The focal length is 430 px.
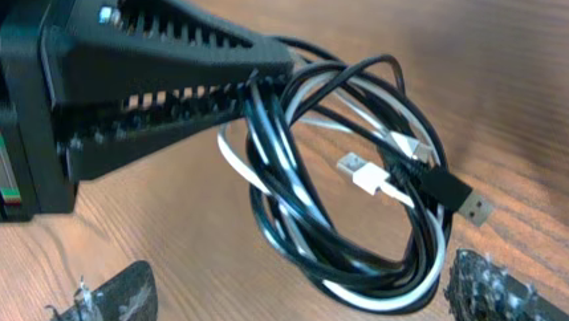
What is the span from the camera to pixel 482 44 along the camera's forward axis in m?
0.35

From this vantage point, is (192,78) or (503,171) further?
(503,171)

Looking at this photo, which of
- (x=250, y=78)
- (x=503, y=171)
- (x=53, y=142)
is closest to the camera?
(x=53, y=142)

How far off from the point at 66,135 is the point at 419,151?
14.1 centimetres

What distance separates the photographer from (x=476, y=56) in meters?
0.35

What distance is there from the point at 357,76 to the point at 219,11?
0.45 meters

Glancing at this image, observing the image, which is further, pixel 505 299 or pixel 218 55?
pixel 218 55

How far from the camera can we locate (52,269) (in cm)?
55.6

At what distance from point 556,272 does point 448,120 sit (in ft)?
0.44

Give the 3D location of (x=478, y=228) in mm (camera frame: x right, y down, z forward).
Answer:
(136, 48, 300)

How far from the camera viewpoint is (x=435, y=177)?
0.18 m

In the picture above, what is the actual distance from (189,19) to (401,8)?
32.4cm

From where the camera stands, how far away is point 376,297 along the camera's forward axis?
0.15 metres

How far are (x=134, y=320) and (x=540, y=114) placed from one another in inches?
12.39

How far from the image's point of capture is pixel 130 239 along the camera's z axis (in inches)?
19.52

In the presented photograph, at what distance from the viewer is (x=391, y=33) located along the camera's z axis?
0.41 meters

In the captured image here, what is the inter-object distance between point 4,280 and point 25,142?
608 millimetres

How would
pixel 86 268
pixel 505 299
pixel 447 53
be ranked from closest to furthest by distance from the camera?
pixel 505 299
pixel 447 53
pixel 86 268

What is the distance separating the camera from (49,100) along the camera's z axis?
112mm

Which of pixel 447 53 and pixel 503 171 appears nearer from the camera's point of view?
pixel 503 171

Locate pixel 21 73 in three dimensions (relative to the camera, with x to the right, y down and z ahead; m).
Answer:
(-0.064, -0.021, 0.104)

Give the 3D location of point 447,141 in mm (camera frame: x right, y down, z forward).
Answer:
(129, -15, 336)

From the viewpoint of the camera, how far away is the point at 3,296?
593 mm
